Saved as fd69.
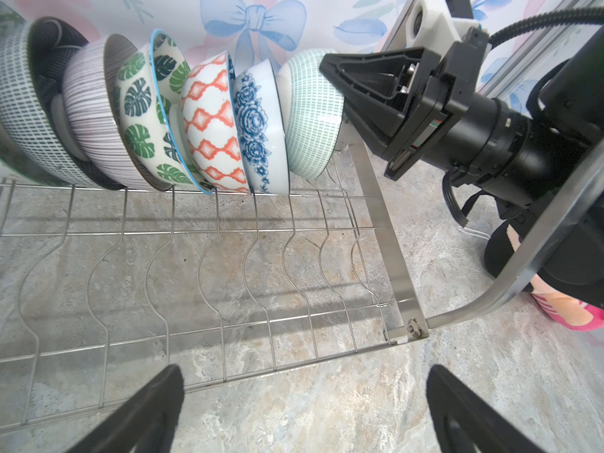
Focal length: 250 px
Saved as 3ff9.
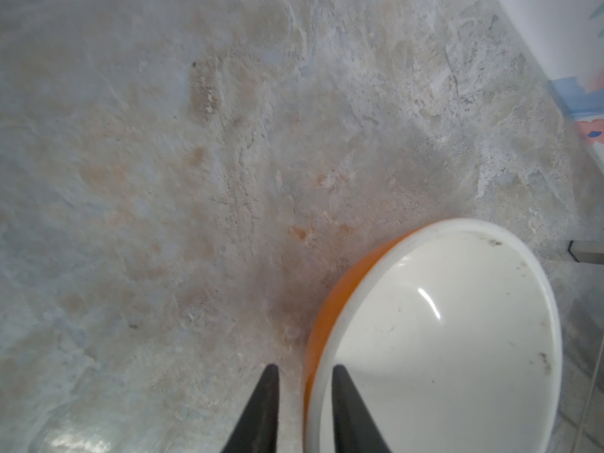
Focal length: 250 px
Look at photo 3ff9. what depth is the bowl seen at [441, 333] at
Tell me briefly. 13.2 centimetres, roughly.
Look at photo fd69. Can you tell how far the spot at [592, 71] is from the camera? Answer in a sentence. I'd say 14.1 centimetres.
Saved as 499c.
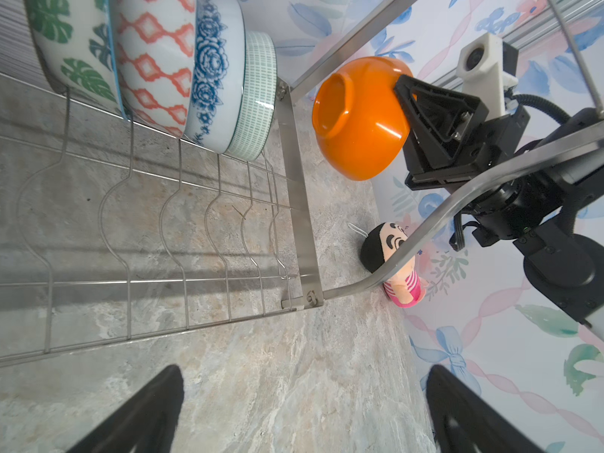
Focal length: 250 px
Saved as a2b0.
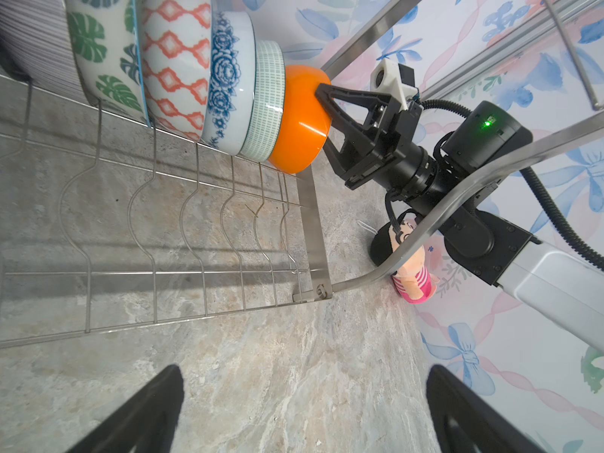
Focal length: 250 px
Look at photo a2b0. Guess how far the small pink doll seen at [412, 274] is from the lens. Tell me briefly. Close to 48.3 centimetres.
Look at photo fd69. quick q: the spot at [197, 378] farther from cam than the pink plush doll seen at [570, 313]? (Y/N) N
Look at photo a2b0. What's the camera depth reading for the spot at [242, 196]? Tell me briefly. 33.4 centimetres, roughly.
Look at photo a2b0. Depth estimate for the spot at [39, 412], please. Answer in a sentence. I'd estimate 16.6 centimetres.
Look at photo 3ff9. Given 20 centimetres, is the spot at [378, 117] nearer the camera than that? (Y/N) Y
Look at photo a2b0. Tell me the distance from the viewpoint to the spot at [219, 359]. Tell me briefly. Approximately 25.3 centimetres.
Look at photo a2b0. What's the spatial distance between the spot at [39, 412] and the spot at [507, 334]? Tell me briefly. About 69.8 centimetres.
